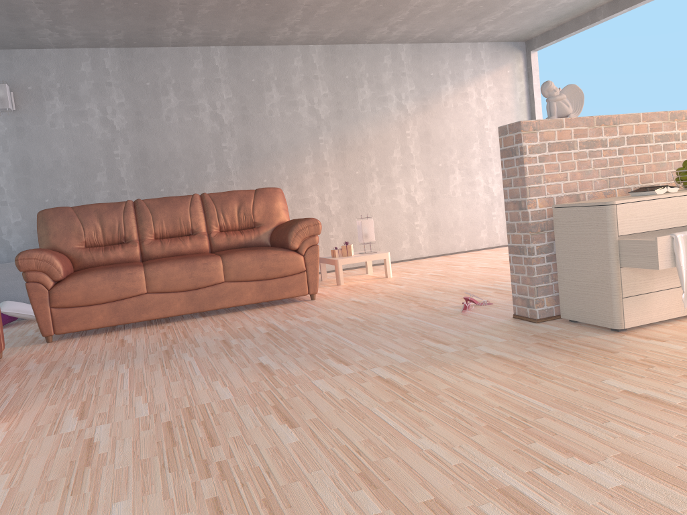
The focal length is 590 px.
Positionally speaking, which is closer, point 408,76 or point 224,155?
point 224,155

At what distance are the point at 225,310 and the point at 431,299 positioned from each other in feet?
5.38

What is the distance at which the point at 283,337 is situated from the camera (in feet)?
11.4

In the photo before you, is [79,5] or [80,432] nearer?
[80,432]

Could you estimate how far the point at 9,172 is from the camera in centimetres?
550

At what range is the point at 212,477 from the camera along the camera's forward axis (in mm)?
1694

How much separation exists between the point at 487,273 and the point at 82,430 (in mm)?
3754

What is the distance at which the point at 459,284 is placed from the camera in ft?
15.5

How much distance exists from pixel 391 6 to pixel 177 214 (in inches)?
106

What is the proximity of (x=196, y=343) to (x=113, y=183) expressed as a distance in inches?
114

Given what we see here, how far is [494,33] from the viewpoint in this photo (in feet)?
22.2

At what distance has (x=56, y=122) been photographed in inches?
221

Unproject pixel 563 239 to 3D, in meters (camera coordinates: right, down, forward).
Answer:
(1.11, -0.09, 3.02)

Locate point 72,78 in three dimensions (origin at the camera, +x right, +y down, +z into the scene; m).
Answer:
(-2.57, -1.70, 5.64)

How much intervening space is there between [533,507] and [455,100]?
6.23 metres

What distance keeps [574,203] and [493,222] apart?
441 cm

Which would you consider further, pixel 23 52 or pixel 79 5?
pixel 23 52

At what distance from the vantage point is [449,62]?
6969mm

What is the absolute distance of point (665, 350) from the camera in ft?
7.94

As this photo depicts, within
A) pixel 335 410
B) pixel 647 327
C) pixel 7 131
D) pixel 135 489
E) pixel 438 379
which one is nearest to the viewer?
pixel 135 489

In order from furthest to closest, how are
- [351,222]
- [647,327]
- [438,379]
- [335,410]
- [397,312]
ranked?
[351,222]
[397,312]
[647,327]
[438,379]
[335,410]

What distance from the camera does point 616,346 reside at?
2553 millimetres

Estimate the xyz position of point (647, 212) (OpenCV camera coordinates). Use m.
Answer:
(1.41, -0.21, 2.77)
